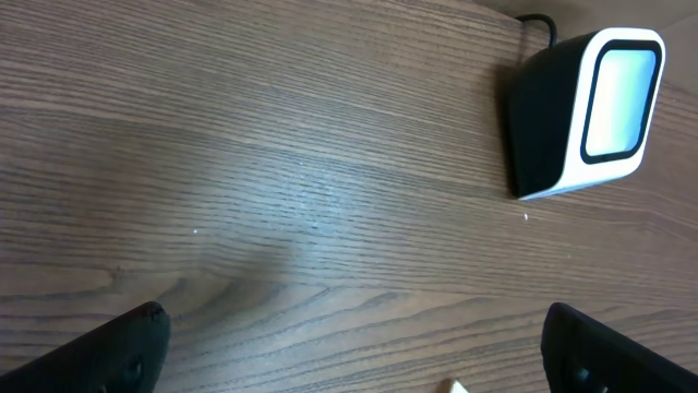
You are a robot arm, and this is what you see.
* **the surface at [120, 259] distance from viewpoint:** 20.4cm
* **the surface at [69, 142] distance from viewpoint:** 19.8cm
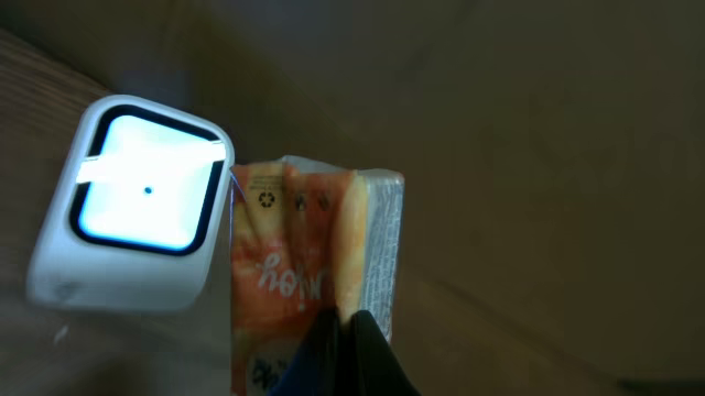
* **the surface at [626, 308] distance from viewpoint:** 40.1cm
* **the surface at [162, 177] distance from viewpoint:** 21.3cm
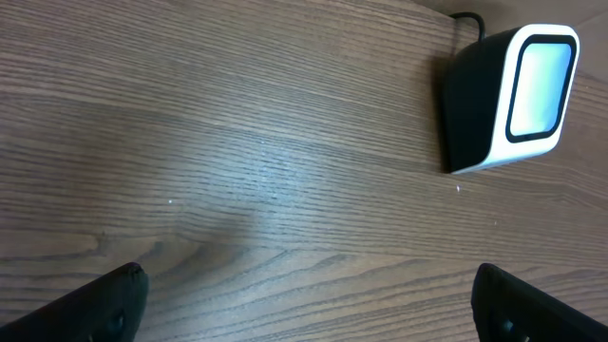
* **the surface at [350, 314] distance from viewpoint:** 26.5cm
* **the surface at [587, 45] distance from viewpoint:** 40.4cm
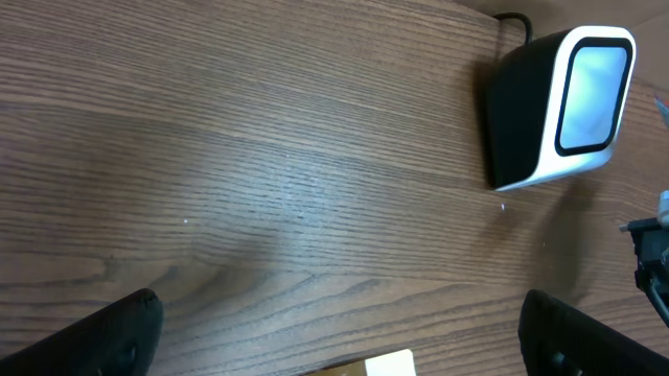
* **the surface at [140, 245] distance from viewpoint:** 20.8cm
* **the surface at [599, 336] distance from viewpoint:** 6.6cm
